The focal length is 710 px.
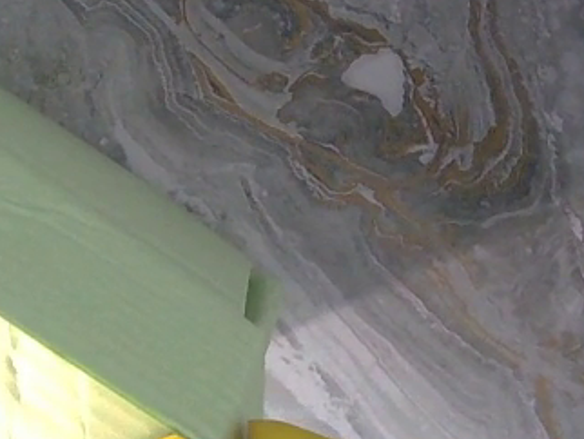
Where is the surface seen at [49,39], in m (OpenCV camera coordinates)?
(-0.078, -0.058, 0.219)

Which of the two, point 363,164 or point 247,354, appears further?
point 363,164

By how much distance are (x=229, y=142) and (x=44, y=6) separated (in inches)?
2.93

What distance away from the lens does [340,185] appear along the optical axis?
0.737ft

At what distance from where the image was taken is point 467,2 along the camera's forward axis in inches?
9.07

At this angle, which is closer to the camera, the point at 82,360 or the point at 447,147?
the point at 82,360

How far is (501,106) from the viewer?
0.230 m

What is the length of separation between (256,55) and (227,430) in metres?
0.160

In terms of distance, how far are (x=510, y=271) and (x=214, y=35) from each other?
0.390 ft

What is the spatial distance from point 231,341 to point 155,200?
112mm

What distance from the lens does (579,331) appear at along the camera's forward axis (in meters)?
0.229

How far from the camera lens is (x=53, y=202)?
0.108 metres

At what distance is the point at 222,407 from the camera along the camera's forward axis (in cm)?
8.6

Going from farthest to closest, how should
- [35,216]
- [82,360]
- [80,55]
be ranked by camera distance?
[80,55] > [35,216] > [82,360]

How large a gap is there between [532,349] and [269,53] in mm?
123

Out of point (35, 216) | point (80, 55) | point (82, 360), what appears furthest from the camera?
point (80, 55)

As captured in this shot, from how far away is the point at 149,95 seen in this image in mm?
221

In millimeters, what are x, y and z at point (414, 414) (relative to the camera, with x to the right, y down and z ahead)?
(37, 60, 223)

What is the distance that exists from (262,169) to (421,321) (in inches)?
2.69

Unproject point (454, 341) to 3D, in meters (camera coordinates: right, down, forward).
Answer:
(0.050, 0.038, 0.225)

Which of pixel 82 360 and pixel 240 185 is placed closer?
pixel 82 360

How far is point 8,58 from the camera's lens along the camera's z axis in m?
0.218

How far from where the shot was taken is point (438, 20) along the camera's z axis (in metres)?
0.229
